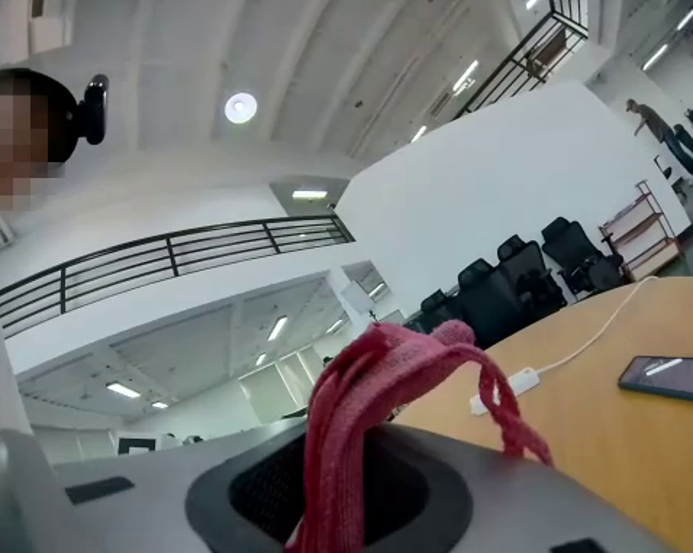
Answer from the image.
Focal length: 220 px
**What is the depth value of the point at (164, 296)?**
2.11 meters

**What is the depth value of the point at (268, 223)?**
3.70 meters

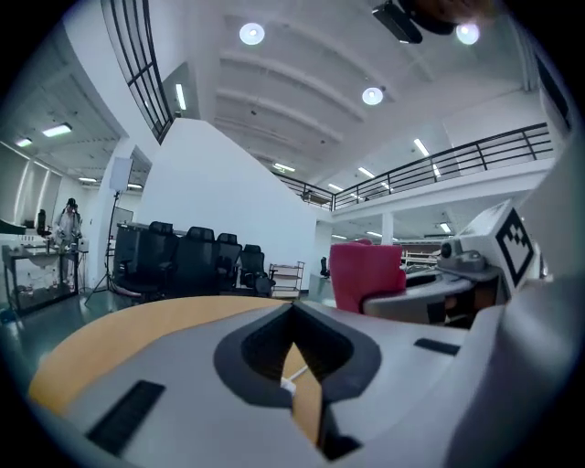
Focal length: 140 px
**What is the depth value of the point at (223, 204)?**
2.67 meters

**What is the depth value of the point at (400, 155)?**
5.04 meters

